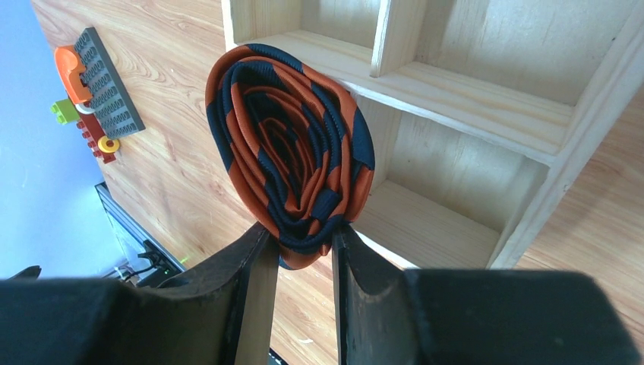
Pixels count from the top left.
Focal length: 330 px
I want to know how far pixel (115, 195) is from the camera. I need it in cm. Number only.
69.6
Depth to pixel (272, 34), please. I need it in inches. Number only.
7.1
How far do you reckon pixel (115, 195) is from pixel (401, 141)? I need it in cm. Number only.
70.5
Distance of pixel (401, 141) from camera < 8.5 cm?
No
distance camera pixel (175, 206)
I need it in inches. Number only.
19.1
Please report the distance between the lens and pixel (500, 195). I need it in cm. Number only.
16.6
